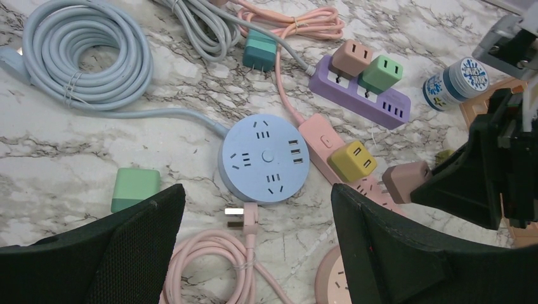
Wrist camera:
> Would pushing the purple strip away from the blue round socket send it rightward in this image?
yes
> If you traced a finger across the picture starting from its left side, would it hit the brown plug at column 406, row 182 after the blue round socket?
yes
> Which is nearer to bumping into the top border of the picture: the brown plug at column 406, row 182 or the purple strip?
the purple strip
